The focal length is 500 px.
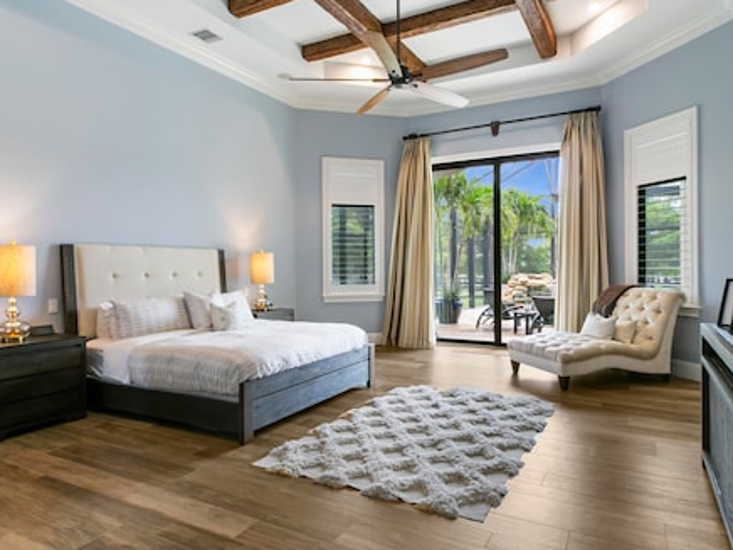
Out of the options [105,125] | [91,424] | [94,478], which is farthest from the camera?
[105,125]

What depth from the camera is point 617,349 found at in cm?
453

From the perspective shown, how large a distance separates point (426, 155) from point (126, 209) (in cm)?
379

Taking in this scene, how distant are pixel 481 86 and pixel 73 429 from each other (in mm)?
5435

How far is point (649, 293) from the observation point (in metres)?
4.79

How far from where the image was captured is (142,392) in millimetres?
3545

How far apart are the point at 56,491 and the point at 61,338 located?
1.40 meters

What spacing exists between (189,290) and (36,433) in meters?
1.87

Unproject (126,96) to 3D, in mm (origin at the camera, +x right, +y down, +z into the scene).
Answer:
(-2142, -1597, 4425)

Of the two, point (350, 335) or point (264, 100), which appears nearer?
point (350, 335)

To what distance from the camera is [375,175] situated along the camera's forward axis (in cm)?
684

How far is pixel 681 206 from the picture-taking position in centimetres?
482

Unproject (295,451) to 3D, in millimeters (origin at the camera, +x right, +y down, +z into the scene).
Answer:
(-421, 1039, 2963)

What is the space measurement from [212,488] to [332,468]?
0.62 m

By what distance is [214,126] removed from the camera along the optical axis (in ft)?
17.5

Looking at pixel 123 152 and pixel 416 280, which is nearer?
pixel 123 152

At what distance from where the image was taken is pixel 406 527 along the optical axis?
217 centimetres

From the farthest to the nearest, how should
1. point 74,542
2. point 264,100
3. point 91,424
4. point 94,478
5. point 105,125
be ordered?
1. point 264,100
2. point 105,125
3. point 91,424
4. point 94,478
5. point 74,542

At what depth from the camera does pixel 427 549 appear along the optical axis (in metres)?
2.00

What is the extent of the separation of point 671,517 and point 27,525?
281 cm

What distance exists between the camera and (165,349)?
345 centimetres

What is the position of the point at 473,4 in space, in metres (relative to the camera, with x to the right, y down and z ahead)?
(0.98, -2.48, 4.50)

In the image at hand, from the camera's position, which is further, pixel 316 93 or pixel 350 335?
pixel 316 93
